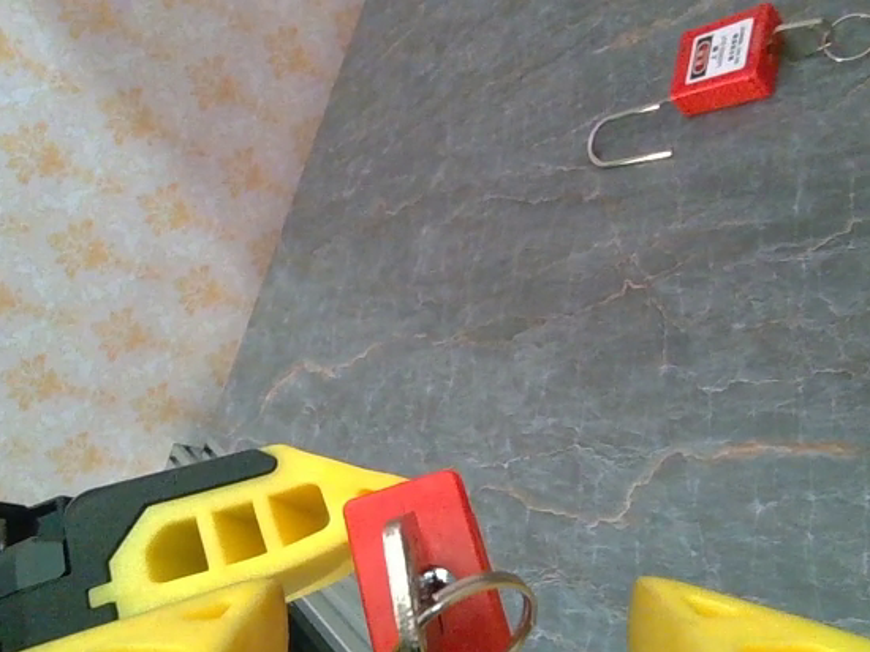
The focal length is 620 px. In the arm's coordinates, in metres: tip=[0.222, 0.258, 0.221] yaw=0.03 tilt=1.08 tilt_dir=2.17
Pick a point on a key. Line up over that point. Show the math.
Key: pixel (399, 583)
Where the gripper would land: (458, 607)
Error right in the picture ≈ 0.001 m
Error up in the picture ≈ 0.003 m
Picture right, in the arm's axes = (cos(yaw), sin(yaw)) = (cos(0.03), sin(0.03)) = (1.000, 0.030)
Picture up, in the arm's axes = (-sin(yaw), cos(yaw)) = (-0.030, 1.000)
Move = error right × picture right + error up × picture up = 0.001 × (1.000, 0.030) + 0.003 × (-0.030, 1.000) = (0.001, 0.003) m
Target = tip + move = (0.222, 0.258) + (0.001, 0.003) = (0.223, 0.261) m
Length of the move = √(0.001² + 0.003²) = 0.003 m
Lined up before moving (within 0.02 m)? 0.003 < 0.02, so yes
